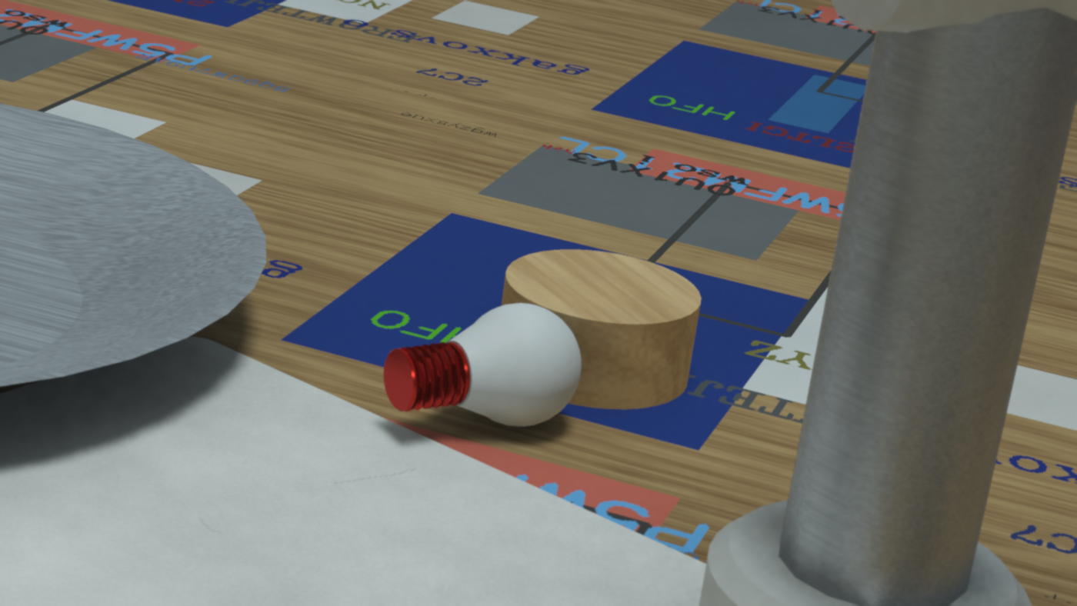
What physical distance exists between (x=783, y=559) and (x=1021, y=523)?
5.44 inches

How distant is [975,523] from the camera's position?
47.4 cm

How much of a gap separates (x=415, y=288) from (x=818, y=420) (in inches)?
9.89

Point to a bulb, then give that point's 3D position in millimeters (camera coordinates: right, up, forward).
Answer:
(492, 367), at (-12, -17, 596)

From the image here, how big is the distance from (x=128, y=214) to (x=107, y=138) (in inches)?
1.64

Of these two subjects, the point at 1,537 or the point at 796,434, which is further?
the point at 796,434

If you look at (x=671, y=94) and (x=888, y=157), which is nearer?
(x=888, y=157)

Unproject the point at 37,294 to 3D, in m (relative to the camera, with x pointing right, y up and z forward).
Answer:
(-0.140, 0.002, 0.646)

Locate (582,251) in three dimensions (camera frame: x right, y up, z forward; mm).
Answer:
(13, 15, 675)

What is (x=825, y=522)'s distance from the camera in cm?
47.1

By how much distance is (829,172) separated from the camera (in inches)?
34.04

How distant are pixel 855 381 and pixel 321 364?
217mm

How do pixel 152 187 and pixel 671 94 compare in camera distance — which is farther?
pixel 671 94

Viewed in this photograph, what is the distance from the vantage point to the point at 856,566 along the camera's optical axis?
469 millimetres

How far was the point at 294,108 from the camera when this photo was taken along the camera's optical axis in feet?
2.796

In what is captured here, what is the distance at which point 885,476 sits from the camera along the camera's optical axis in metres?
0.461

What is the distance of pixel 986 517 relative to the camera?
0.602 meters

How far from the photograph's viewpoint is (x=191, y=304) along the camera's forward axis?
617 millimetres
